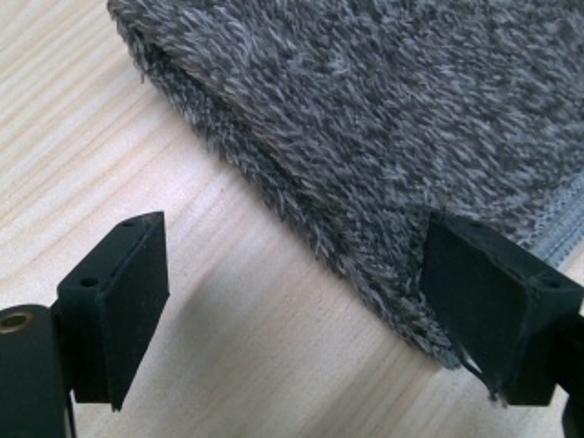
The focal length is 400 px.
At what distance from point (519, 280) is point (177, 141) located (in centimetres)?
10.7

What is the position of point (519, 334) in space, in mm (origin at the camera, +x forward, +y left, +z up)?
(70, -38, -20)

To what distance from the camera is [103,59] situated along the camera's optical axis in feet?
0.485

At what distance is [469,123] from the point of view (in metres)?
0.113

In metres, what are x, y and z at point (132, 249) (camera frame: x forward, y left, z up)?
(0.077, 0.032, -0.006)

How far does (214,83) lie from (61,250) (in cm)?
7.1

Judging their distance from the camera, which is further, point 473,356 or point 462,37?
point 462,37

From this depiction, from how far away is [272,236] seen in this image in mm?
119

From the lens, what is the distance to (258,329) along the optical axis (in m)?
0.109

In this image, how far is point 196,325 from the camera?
11.0 cm

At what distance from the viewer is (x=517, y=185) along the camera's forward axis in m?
0.106

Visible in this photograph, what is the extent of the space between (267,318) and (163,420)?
0.124 feet

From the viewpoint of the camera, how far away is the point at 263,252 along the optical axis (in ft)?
0.387

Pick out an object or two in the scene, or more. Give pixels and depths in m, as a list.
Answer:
- folded grey towel [422,117]: 0.114 m

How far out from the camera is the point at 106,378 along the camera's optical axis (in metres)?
0.065

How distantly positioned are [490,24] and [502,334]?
10.3cm

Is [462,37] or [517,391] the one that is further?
[462,37]

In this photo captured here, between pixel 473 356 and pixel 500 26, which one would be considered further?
pixel 500 26
